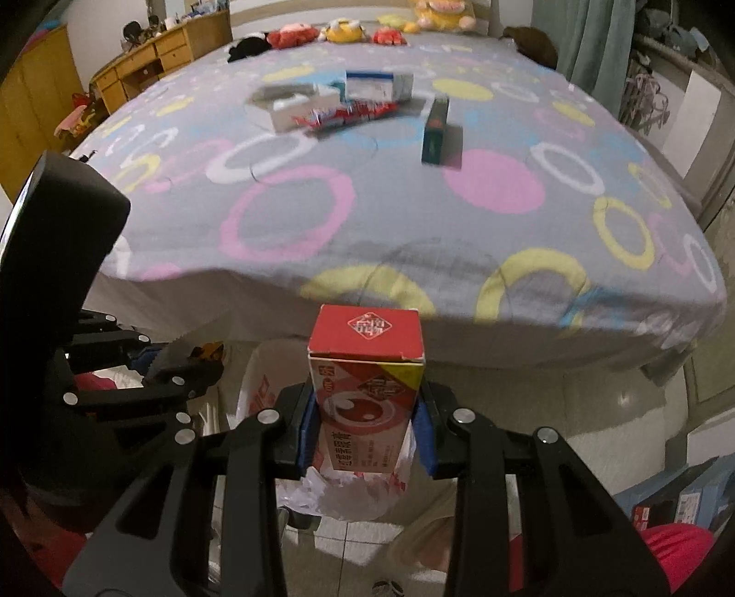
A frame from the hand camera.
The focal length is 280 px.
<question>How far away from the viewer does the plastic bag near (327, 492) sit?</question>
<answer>Approximately 10.8 inches.</answer>
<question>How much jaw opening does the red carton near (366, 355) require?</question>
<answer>Approximately 1.3 inches.</answer>
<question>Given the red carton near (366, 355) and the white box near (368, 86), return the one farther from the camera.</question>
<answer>The white box.</answer>
